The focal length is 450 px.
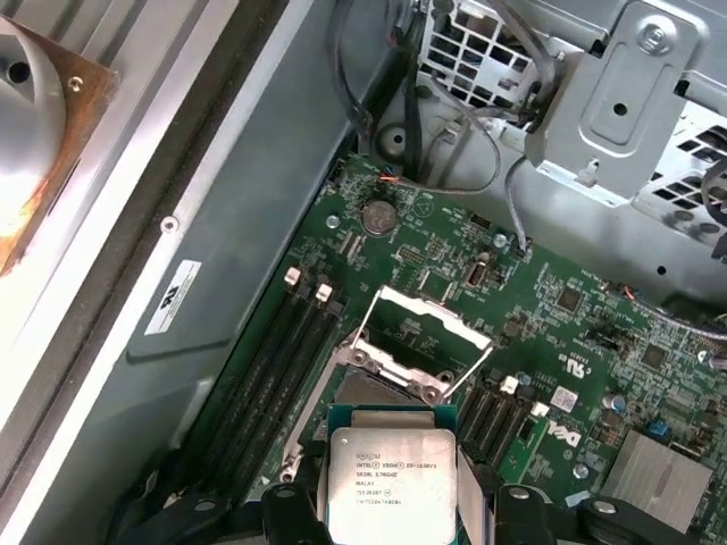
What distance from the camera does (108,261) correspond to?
121 millimetres

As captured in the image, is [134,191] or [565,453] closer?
[134,191]

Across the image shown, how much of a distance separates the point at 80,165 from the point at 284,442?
0.230 meters

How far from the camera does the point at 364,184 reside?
0.275m

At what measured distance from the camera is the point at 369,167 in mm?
276

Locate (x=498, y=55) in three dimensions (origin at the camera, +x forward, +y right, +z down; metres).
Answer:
(0.225, 0.069, -0.113)

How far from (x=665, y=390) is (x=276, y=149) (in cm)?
25.4

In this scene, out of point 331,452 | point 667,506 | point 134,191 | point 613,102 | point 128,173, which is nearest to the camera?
point 134,191

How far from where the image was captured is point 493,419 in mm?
258

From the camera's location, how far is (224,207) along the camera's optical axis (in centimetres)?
16.7

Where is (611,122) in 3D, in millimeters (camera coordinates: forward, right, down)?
(189, 106, -67)

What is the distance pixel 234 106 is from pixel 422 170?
18.5cm

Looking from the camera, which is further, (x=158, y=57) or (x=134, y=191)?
(x=158, y=57)

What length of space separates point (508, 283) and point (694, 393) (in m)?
0.125

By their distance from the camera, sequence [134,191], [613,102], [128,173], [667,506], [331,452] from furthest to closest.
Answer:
1. [128,173]
2. [667,506]
3. [613,102]
4. [331,452]
5. [134,191]

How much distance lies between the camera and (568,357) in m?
0.264

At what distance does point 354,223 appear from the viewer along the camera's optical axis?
274mm

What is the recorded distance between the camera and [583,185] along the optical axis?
192 mm

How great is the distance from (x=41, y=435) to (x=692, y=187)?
316 millimetres

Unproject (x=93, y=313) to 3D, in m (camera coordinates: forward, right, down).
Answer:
(0.120, -0.072, 0.009)

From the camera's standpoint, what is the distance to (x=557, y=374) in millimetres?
263

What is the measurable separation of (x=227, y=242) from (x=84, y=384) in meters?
0.083

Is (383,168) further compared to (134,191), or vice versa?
(383,168)
